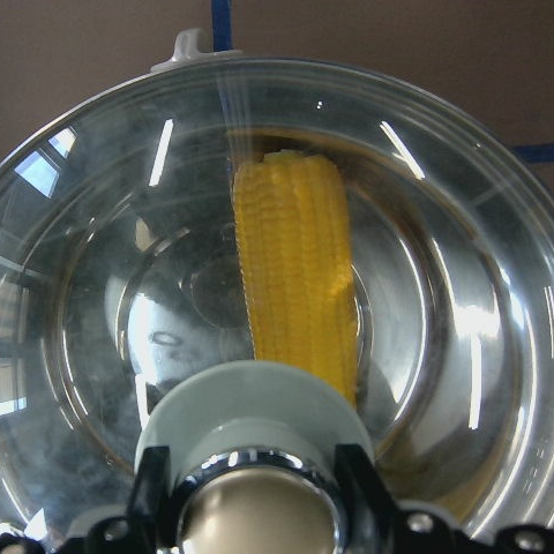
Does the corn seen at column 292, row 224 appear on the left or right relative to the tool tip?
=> Right.
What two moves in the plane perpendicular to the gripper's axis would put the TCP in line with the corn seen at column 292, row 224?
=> 2.1 cm right and 7.5 cm up.
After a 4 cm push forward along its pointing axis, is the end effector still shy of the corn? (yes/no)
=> Yes.
